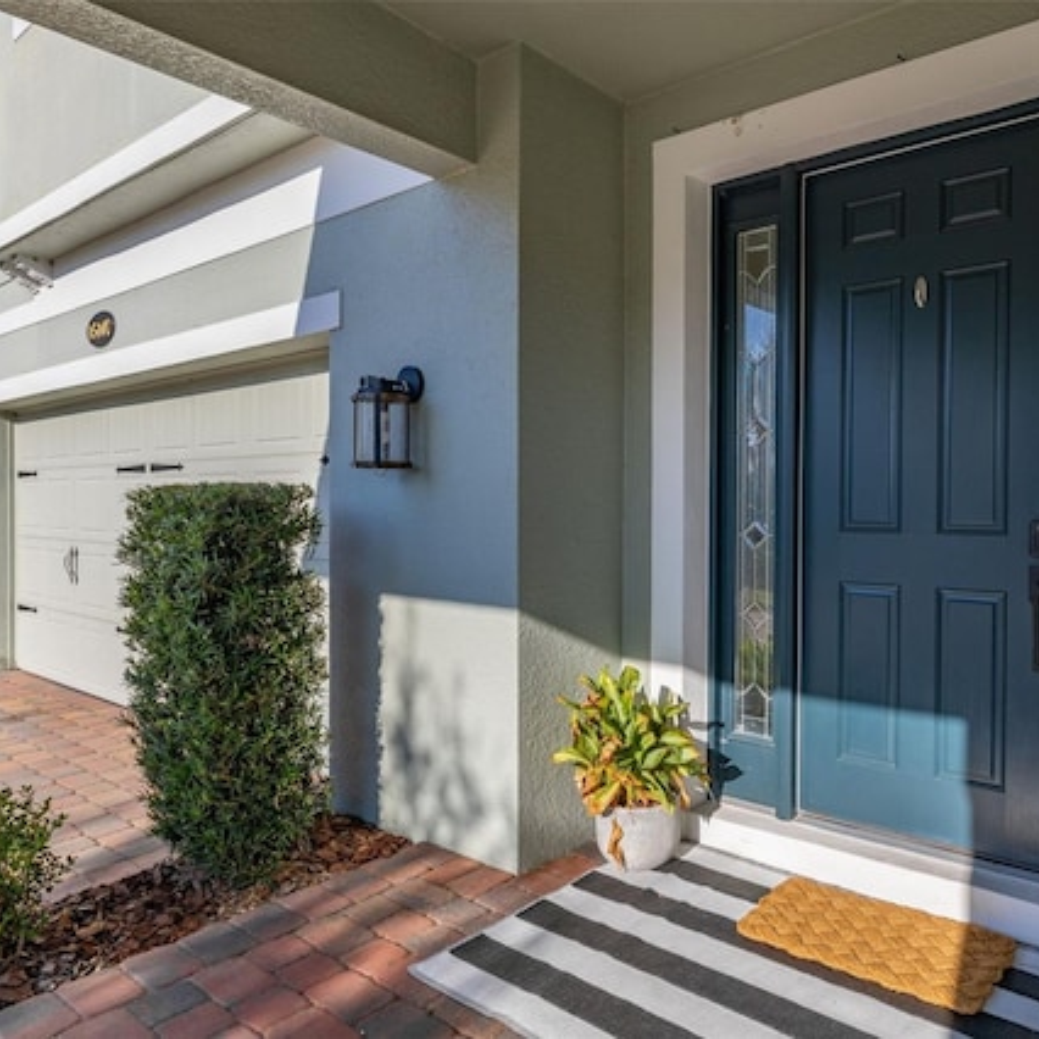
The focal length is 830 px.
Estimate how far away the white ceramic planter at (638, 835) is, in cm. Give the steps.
Edge pixels: (594, 836), (681, 836)
Actual span ≈ 29.7 cm
Span in the image = 681 − 594 = 87 px
Distance from the camera = focal length × actual span ÷ span in the image = 830 × 29.7 ÷ 87 = 283.3 cm
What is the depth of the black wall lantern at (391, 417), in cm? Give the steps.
Edge pixels: (405, 365), (405, 469)
Actual span ≈ 38.2 cm
Span in the image = 469 − 365 = 104 px
Distance from the camera = focal length × actual span ÷ span in the image = 830 × 38.2 ÷ 104 = 304.9 cm
